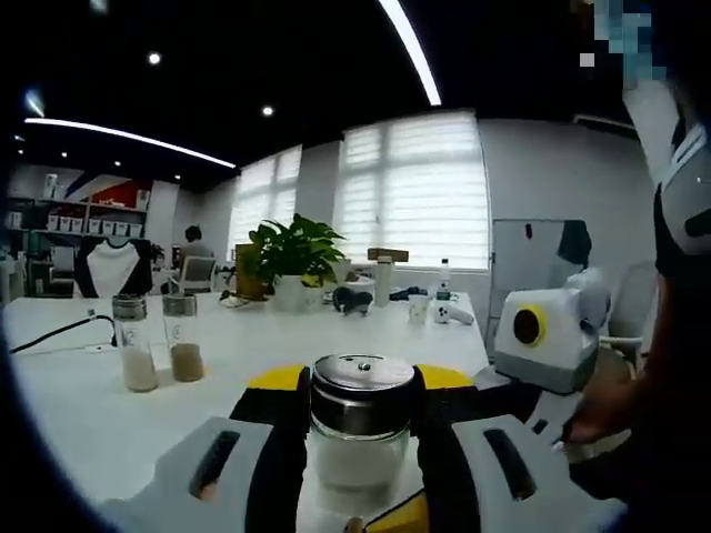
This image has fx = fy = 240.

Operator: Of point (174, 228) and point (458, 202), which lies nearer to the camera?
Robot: Point (458, 202).
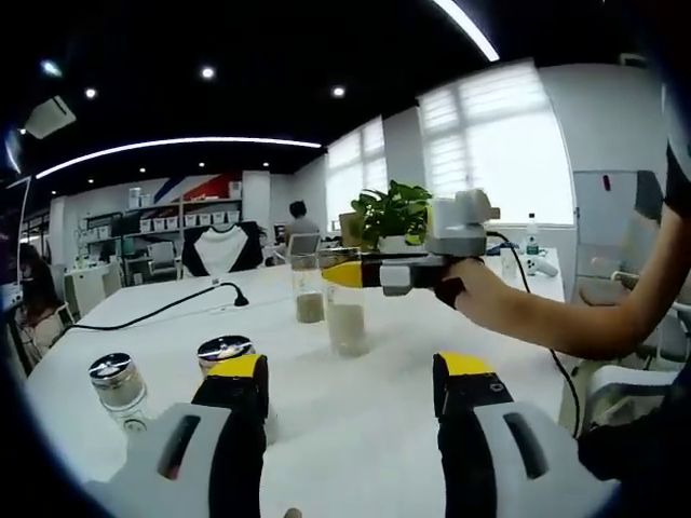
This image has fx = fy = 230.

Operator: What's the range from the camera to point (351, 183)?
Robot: ~375 centimeters.
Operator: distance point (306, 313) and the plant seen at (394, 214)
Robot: ~61 centimeters.
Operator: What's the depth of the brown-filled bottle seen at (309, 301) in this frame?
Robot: ~39 centimeters.
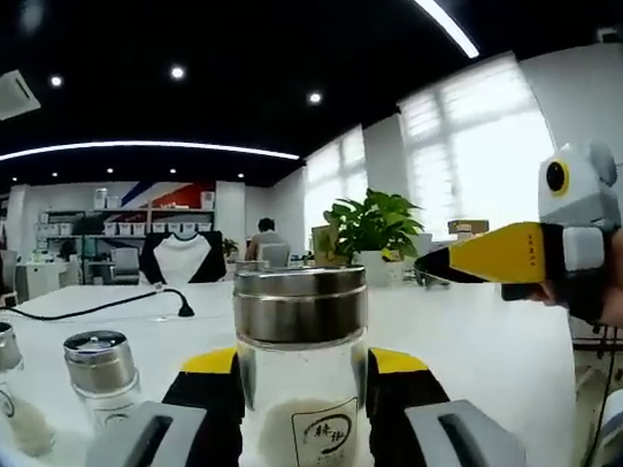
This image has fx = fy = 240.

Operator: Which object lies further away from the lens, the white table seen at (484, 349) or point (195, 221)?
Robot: Point (195, 221).
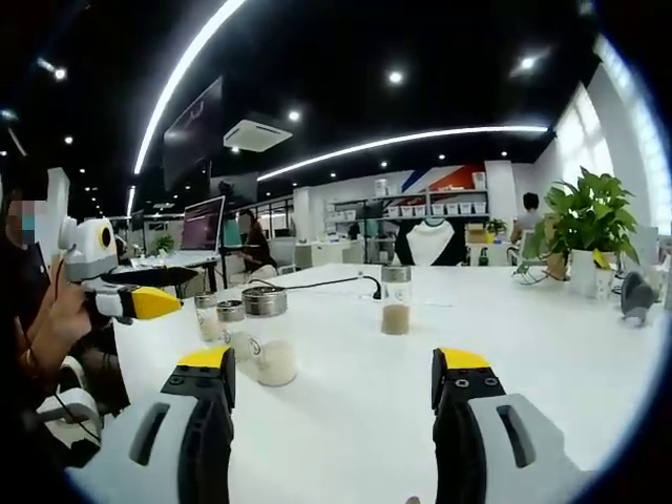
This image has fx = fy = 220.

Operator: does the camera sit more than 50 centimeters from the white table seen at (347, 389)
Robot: No.
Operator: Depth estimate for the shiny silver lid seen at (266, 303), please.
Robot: ~23 centimeters.
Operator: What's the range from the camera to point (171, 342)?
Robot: ~31 centimeters.
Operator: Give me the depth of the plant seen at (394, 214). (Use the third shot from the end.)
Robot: ~88 centimeters.
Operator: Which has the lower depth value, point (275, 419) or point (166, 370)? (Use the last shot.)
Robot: Point (275, 419).
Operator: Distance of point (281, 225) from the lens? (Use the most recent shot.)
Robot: ~595 centimeters.
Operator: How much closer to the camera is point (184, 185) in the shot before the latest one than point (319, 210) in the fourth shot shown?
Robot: 129 centimeters.
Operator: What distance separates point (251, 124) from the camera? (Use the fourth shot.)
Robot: ~255 centimeters.
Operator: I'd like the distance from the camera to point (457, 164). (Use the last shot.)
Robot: ~445 centimeters.
